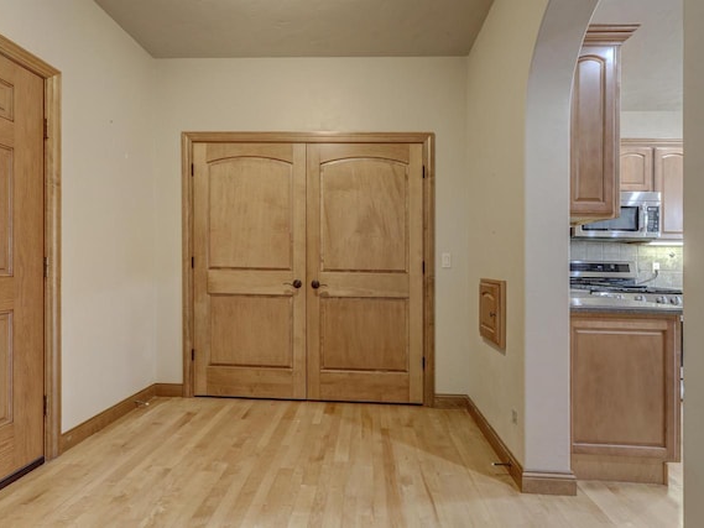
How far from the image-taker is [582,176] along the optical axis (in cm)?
246

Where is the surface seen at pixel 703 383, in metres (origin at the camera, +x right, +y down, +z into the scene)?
(0.76, 0.26, 0.98)

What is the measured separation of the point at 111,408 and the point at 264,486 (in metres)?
1.49

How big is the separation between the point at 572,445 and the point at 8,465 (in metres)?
2.85

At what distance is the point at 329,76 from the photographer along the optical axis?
361 centimetres

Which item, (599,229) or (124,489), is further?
(599,229)

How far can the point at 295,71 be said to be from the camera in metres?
3.63

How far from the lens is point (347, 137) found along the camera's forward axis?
3597 millimetres

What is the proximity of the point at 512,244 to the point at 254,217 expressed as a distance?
6.80 ft

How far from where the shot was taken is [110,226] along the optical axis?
3.08 m

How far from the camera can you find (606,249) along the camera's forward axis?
4812mm

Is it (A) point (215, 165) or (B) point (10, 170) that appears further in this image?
(A) point (215, 165)

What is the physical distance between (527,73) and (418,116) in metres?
1.46

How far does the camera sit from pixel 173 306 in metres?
3.70

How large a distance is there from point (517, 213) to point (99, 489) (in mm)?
2499

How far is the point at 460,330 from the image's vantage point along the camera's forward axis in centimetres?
358

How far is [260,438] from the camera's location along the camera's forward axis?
9.32 ft

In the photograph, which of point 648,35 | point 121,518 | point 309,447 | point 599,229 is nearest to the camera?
point 121,518

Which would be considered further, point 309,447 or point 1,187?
point 309,447

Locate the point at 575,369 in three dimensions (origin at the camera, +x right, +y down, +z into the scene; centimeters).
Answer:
(114, 54, 231)

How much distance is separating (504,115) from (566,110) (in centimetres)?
46

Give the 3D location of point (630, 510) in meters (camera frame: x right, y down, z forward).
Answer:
(1.27, 1.12, 2.06)

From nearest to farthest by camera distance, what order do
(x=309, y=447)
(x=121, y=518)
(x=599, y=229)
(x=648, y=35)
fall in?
(x=121, y=518)
(x=309, y=447)
(x=648, y=35)
(x=599, y=229)
